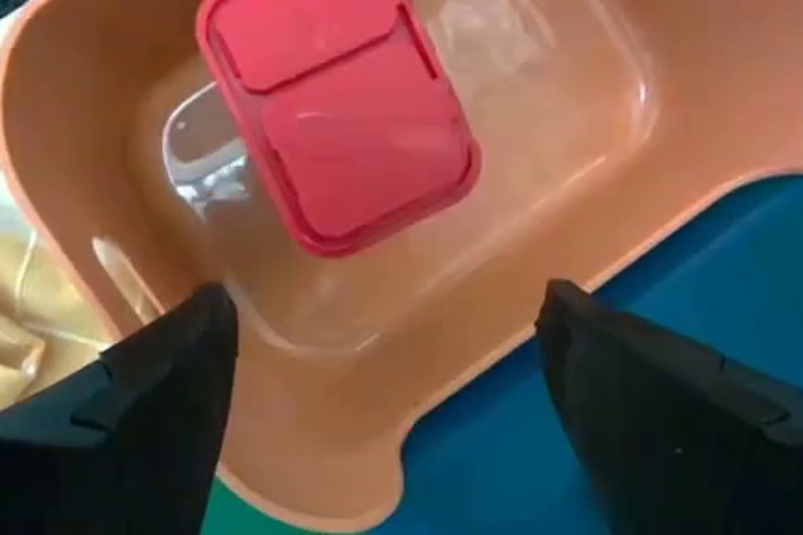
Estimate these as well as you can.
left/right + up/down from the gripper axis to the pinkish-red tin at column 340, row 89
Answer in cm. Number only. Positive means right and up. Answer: -0.8, 3.6
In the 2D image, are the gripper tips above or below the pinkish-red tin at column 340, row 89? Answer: Below
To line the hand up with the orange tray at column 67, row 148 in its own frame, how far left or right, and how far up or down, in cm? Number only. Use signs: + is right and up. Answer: -7.0, 2.2
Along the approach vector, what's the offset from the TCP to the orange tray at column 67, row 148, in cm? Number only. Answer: 3.5
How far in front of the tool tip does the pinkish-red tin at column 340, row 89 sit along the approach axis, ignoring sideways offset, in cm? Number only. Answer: 2.9
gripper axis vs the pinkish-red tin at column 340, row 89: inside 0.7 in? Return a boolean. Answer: False
